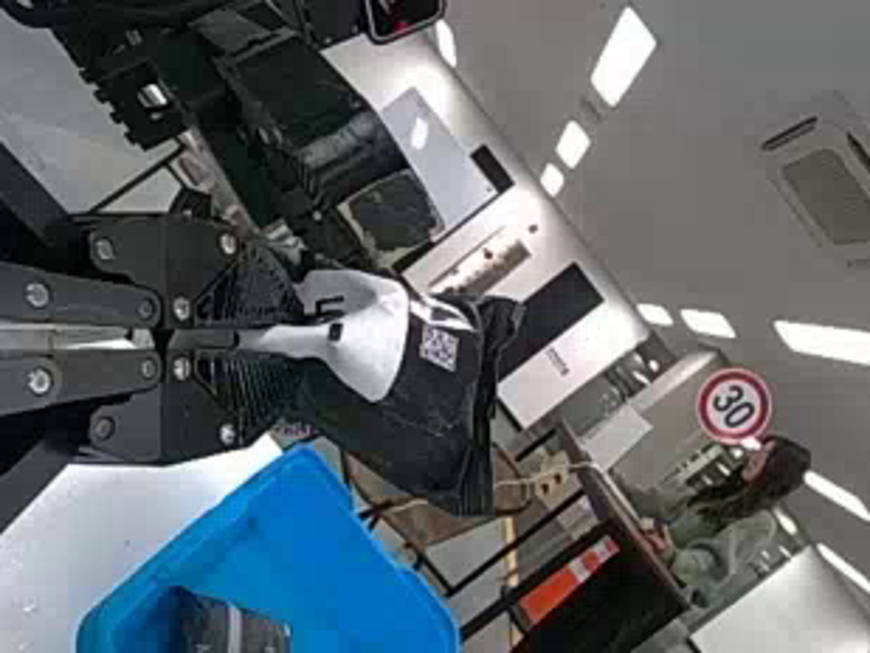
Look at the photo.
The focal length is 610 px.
breadth of the round red-rimmed sign located at (736, 409): 1.3 feet.
range to the round red-rimmed sign located at (736, 409): 12.4 feet.
